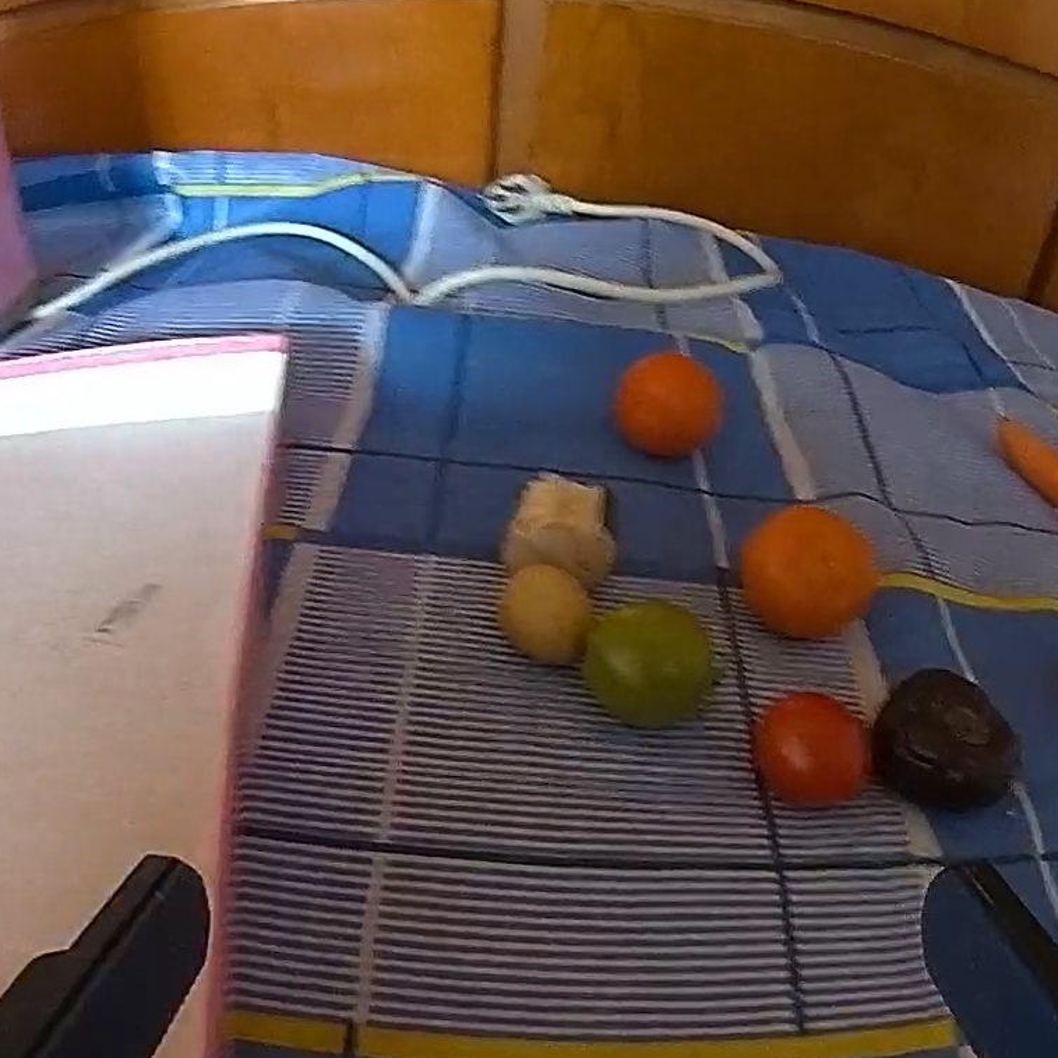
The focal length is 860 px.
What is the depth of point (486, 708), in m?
0.222
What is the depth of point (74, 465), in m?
0.271
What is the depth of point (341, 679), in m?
0.223
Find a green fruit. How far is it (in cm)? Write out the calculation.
Location: (644, 667)
Edge pixels: (582, 664), (713, 664)
Span in pixels = 713 - 582 = 131 px
True span: about 3.3 cm
Distance = focal length * true span / span in pixels = 860 * 3.3 / 131 = 21.7 cm
